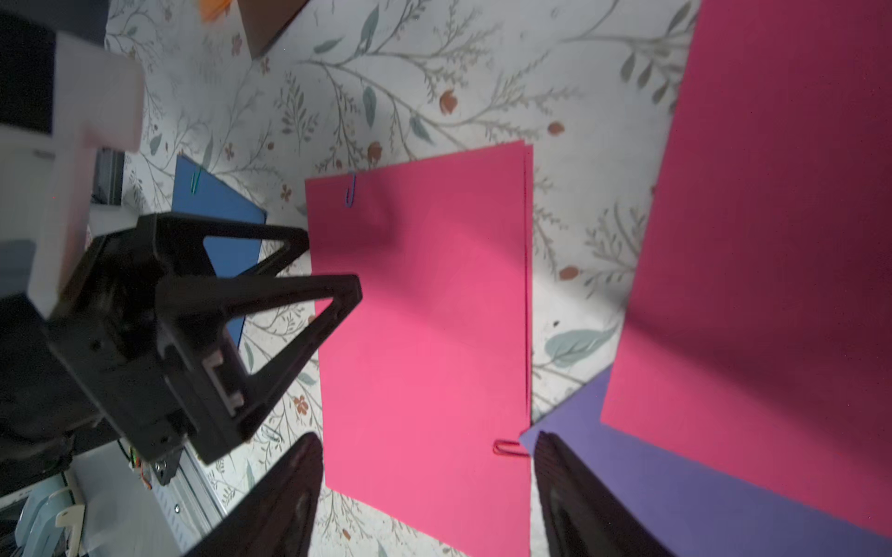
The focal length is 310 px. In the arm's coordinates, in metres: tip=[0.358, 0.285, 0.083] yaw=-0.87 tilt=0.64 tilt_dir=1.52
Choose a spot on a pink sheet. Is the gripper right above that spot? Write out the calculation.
Pink sheet: pixel (425, 358)
Where the gripper would land: (503, 374)
Error right in the image ≈ -0.046 m
Error up in the image ≈ 0.001 m
Image right, in the arm's axes = (cos(yaw), sin(yaw)) = (cos(-0.87), sin(-0.87)) = (0.645, -0.764)
Image up, in the arm's axes = (-sin(yaw), cos(yaw)) = (0.764, 0.645)
Move = error right × image right + error up × image up = -0.046 × (0.645, -0.764) + 0.001 × (0.764, 0.645) = (-0.029, 0.036) m
Goal = tip + move = (0.358, 0.285) + (-0.029, 0.036) = (0.329, 0.321) m
Distance to move = √((-0.029)² + 0.036²) = 0.046 m
Lined up (within 0.02 m)? 0.046 ≥ 0.02, so no
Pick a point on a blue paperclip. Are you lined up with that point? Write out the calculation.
Blue paperclip: pixel (351, 192)
Where the gripper would land: (503, 374)
Error right in the image ≈ -0.101 m
Error up in the image ≈ 0.094 m
Image right, in the arm's axes = (cos(yaw), sin(yaw)) = (cos(-0.87), sin(-0.87)) = (0.645, -0.764)
Image up, in the arm's axes = (-sin(yaw), cos(yaw)) = (0.764, 0.645)
Move = error right × image right + error up × image up = -0.101 × (0.645, -0.764) + 0.094 × (0.764, 0.645) = (0.007, 0.138) m
Goal = tip + move = (0.358, 0.285) + (0.007, 0.138) = (0.365, 0.423) m
Distance to move = √(0.007² + 0.138²) = 0.138 m
Lined up (within 0.02 m)? 0.138 ≥ 0.02, so no
